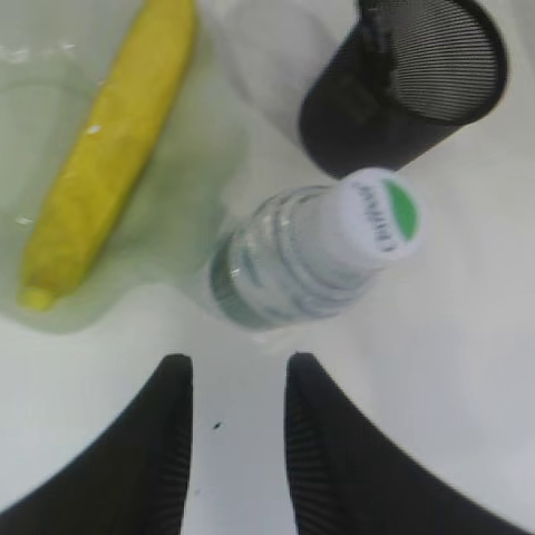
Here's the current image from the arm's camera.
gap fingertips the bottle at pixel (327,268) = 7.1 cm.
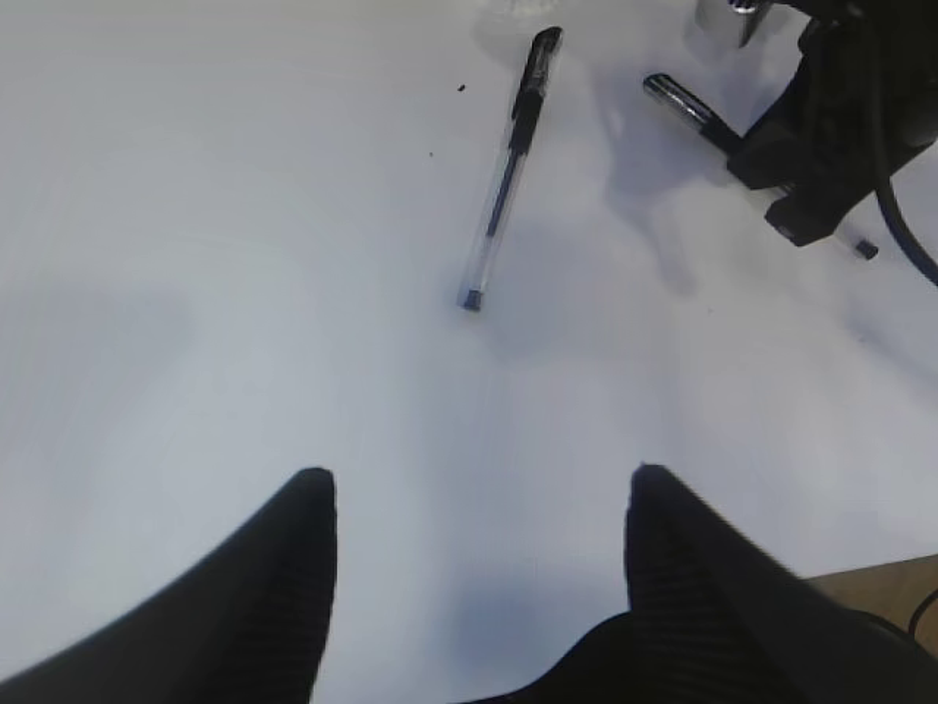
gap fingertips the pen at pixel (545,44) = 29.9 cm.
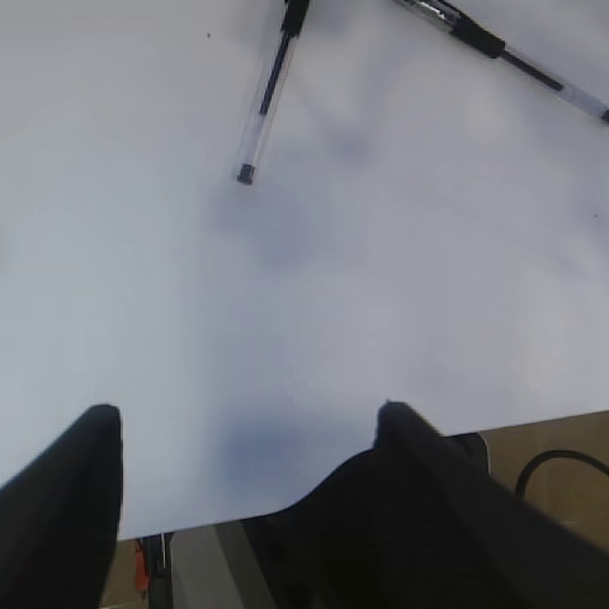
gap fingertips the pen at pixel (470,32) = 31.0 cm.
